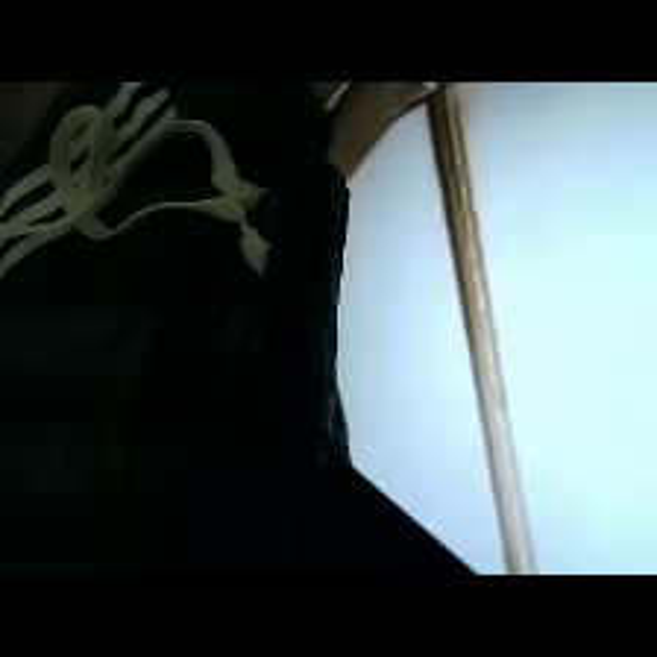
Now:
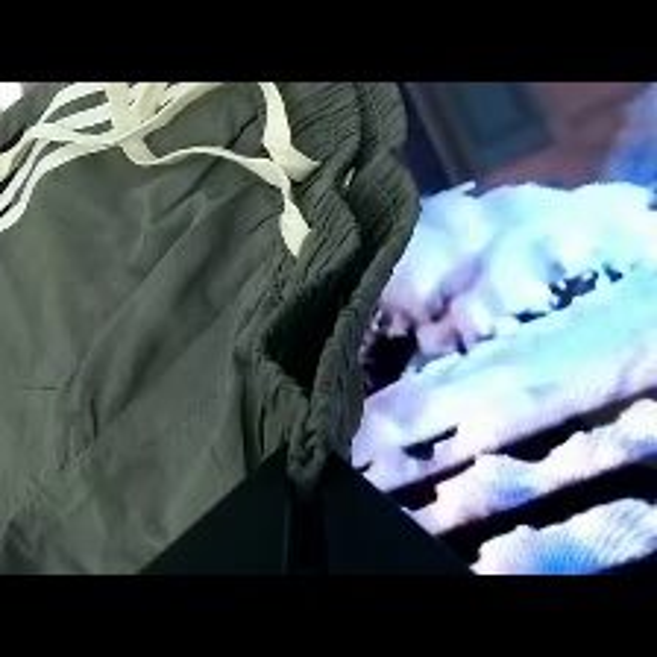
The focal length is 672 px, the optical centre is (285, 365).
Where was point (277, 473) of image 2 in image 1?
on the gripper
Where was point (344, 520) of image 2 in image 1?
on the gripper
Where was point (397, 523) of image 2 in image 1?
on the gripper
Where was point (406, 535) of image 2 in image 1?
on the gripper
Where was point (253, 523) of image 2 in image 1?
on the gripper
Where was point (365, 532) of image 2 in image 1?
on the gripper
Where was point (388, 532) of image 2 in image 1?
on the gripper
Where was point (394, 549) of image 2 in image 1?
on the gripper
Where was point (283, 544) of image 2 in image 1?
on the gripper
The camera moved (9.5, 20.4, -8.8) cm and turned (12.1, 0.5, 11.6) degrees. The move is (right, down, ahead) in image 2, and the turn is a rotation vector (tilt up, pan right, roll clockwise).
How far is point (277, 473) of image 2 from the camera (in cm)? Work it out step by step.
In image 1: it moves with the camera, so can't triangulate
Depth: about 14.2 cm
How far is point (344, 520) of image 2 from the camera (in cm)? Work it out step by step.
In image 1: it moves with the camera, so can't triangulate
Depth: about 11.9 cm
